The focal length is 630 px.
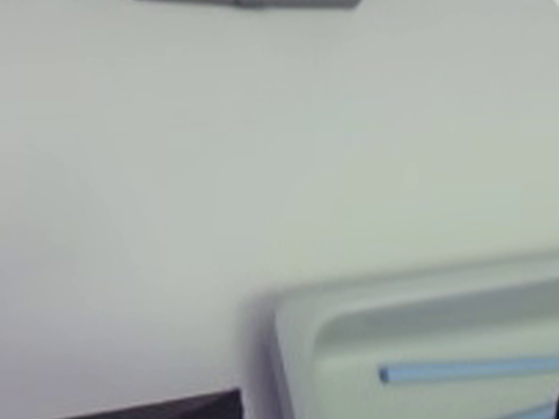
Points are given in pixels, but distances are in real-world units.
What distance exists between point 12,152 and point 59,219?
0.045 m

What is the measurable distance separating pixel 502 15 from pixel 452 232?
21.2 centimetres

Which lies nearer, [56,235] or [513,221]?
[56,235]

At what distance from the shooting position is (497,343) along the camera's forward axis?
0.268 metres

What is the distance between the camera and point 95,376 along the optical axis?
0.755 ft

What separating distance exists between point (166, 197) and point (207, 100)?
6.3cm

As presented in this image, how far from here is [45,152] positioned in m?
0.281

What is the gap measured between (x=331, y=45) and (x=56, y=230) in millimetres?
193

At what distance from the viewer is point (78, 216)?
266 millimetres

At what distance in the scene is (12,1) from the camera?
330 millimetres

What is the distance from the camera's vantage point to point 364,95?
1.127ft

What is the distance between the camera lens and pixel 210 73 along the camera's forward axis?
328 mm

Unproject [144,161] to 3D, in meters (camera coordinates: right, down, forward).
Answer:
(-0.064, -0.023, 0.289)

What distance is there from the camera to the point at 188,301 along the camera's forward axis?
10.08 inches

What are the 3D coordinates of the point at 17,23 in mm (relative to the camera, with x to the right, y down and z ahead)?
(-151, -103, 321)

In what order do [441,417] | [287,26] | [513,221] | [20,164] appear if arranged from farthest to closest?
[287,26]
[513,221]
[20,164]
[441,417]

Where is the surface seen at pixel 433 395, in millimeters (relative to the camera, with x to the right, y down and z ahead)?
(64, 79, 252)

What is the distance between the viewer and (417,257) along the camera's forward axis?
0.291m

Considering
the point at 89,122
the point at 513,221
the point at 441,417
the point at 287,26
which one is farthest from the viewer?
the point at 287,26

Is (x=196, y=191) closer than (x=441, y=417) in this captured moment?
No

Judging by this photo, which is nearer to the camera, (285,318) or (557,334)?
(285,318)

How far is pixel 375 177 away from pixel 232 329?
11.1cm

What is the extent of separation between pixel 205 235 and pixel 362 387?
0.094m
